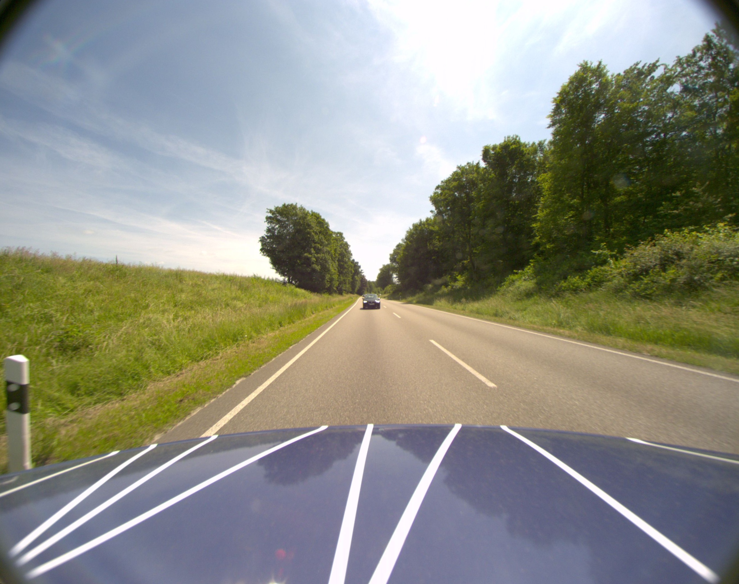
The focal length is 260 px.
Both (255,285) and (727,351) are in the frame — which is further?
(255,285)

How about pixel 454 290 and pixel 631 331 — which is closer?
pixel 631 331

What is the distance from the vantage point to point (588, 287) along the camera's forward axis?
47.5 ft

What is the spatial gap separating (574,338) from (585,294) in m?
8.56

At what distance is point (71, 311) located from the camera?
7.56m

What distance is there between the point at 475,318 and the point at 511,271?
793 inches

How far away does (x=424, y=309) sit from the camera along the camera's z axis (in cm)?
2452

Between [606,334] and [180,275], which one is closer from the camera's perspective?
[606,334]

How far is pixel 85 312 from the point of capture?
25.4 feet

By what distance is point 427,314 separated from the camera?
19.1 metres

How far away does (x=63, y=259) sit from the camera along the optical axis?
1242 cm

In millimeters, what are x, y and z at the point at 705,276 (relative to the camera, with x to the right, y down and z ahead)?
(12374, -666, 9601)

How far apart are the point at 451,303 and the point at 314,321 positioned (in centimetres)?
1578

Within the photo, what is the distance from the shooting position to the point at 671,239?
44.7 feet

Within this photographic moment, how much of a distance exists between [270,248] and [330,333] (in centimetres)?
3517

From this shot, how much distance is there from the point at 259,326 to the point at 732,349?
13.3m

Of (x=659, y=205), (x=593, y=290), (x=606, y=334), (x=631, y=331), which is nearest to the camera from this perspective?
(x=631, y=331)

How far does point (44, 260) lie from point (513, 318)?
21.7m

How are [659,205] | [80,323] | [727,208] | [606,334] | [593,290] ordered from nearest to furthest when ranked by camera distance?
[80,323]
[606,334]
[593,290]
[727,208]
[659,205]

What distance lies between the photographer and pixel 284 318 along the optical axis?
13105mm

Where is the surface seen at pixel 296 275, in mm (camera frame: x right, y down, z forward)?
(-12176, -3100, 42159)

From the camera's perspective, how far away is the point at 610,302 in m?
11.4

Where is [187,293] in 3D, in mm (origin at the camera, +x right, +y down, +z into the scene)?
(-9770, -57, 13815)
